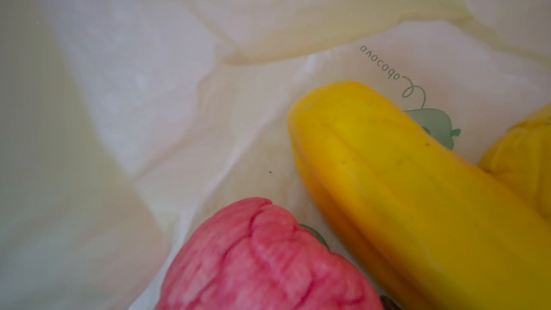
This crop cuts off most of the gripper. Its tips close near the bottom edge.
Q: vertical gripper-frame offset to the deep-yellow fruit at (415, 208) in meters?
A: A correction of 0.049 m up.
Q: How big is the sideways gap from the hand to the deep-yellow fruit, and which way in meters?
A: About 0.047 m right.
